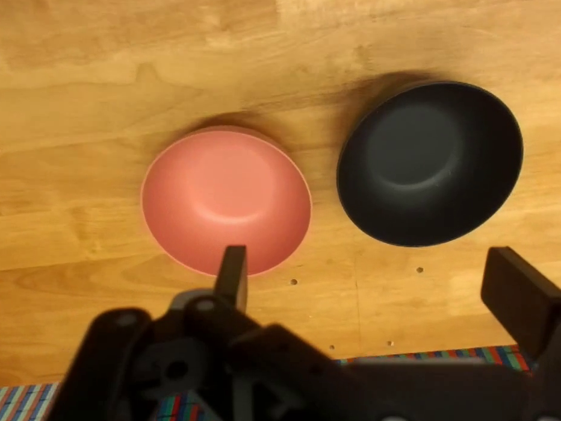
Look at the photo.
Camera-wise, the surface at [130, 338] or the surface at [474, 19], which is closer? -> The surface at [130, 338].
Figure out whether the surface at [551, 52] or the surface at [436, 411] is nearer the camera. -> The surface at [436, 411].
Need the farther of the surface at [8, 354] and the surface at [423, 220] from the camera. -> The surface at [8, 354].
what is distance of the surface at [474, 211] to the camera -> 45.7 cm.
I'm wondering how far the surface at [8, 354] is from the surface at [474, 211]. -> 66.9 cm.
Please compute the straight-line distance between the surface at [130, 338] and the surface at [423, 220]. -> 42.4 cm.
